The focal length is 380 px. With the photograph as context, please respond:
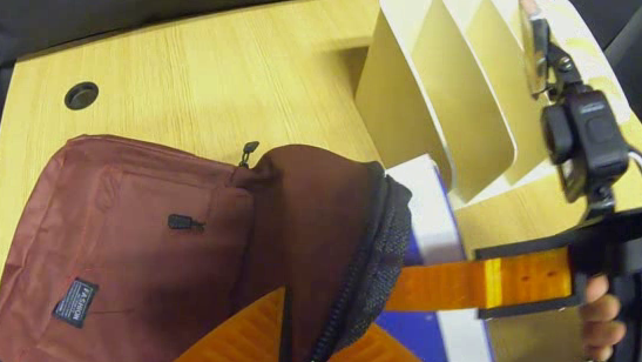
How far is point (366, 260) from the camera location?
130 millimetres

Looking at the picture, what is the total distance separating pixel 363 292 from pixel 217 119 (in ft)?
1.336

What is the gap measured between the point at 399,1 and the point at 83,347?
1.730 feet

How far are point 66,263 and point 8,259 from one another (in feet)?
0.221

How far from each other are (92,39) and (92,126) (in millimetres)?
216

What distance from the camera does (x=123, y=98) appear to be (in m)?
0.473

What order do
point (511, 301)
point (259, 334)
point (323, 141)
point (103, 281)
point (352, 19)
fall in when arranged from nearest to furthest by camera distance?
point (259, 334) < point (511, 301) < point (103, 281) < point (323, 141) < point (352, 19)

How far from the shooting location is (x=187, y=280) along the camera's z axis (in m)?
0.320

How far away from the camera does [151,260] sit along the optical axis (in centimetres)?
32.2

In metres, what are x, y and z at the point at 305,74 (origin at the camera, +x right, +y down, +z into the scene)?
(-0.021, -0.174, 0.524)

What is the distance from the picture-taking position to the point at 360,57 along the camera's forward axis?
1.809ft

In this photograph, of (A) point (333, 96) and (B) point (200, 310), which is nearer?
(B) point (200, 310)

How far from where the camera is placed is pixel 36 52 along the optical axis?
1.571 feet

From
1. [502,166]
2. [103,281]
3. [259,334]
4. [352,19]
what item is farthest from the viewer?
[352,19]

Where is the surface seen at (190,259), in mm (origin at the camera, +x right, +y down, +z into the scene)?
(-120, 85, 329)

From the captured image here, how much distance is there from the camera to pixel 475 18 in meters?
0.430

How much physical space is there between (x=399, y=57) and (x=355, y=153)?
161 mm

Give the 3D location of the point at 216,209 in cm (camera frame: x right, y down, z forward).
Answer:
(-10.0, 3.3, 35.3)

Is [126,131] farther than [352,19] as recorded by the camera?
No

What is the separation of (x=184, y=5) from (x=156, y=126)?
0.750 ft

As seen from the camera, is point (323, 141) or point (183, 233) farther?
point (323, 141)

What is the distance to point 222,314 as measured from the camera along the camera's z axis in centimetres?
30.5

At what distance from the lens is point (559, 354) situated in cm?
37.8
